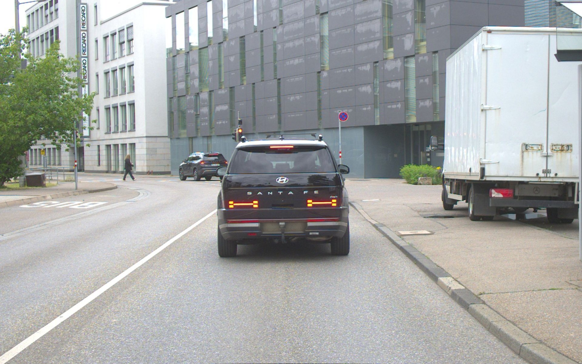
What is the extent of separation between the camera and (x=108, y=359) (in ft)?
25.5

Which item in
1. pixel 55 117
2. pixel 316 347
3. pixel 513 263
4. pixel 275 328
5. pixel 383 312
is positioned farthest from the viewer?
pixel 55 117

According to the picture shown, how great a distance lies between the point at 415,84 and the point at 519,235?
34.5 m

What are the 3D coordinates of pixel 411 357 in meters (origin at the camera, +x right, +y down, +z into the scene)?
(0.93, 1.34, 7.84)

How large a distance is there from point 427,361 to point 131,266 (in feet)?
23.7

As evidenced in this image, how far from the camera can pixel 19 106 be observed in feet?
150

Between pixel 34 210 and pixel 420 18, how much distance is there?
84.2 ft

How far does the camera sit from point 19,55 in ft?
147

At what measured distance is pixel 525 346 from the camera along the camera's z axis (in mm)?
7845

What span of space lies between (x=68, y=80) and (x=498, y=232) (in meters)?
30.5

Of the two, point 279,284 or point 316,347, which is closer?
point 316,347

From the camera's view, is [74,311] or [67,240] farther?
[67,240]

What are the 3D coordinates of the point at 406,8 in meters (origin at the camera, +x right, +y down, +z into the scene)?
(5.72, -8.23, 50.68)

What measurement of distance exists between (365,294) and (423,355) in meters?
3.25

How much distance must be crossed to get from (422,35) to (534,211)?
30.7 m

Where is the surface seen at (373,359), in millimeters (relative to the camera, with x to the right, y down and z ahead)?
(638, 1359, 7828)

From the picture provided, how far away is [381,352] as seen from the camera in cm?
803

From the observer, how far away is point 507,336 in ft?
27.6

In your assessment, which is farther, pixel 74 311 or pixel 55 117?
pixel 55 117

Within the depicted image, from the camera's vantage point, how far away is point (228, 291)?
11493 mm

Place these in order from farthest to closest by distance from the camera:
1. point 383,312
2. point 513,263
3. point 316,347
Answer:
point 513,263, point 383,312, point 316,347

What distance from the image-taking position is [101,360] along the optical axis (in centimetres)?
778

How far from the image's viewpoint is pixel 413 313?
980cm
